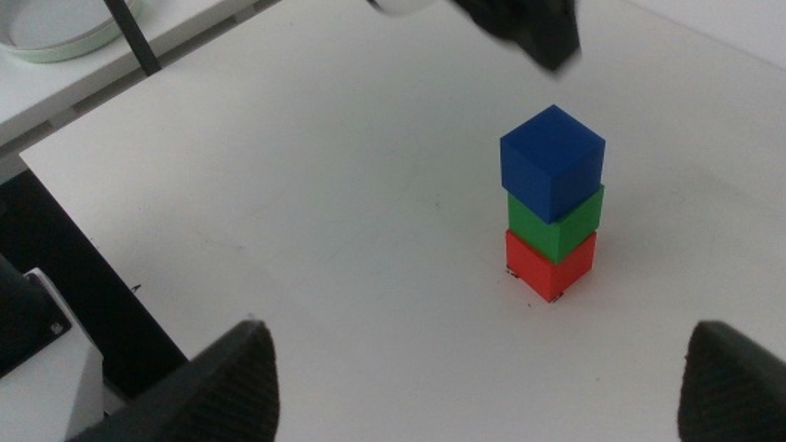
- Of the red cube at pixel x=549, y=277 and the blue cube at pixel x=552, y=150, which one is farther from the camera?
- the red cube
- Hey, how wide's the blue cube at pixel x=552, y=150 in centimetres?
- 6.8 centimetres
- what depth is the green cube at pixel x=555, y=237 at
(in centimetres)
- 46.4 centimetres
